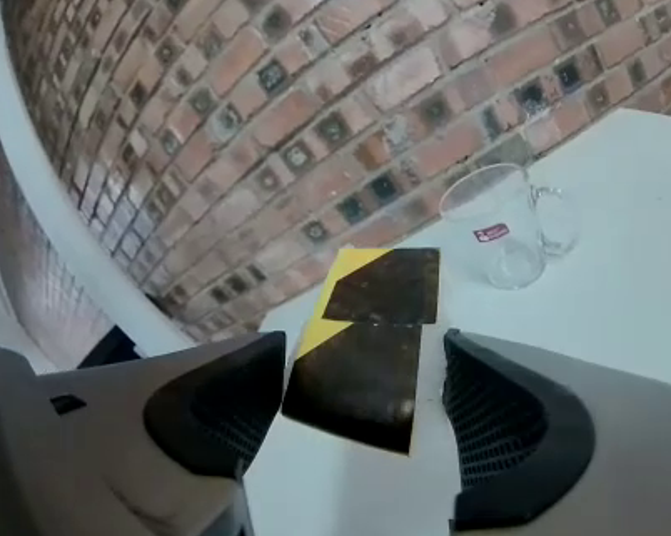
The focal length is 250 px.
What's the distance to the point at (514,42) from the camera position?
It's roughly 23.1 centimetres from the lens.
Give me the direct distance from the point at (514,42) to the point at (601,251).
Roughly 34.1 centimetres in a straight line.
What depth would a depth sensor at the camera report for the point at (217,221)?
Looks like 54.7 centimetres.
How far into the scene is the point at (601,251), counting from the camera?
Approximately 17.8 centimetres.
Distance of the point at (401,147) from the lens?
Around 37.8 centimetres.
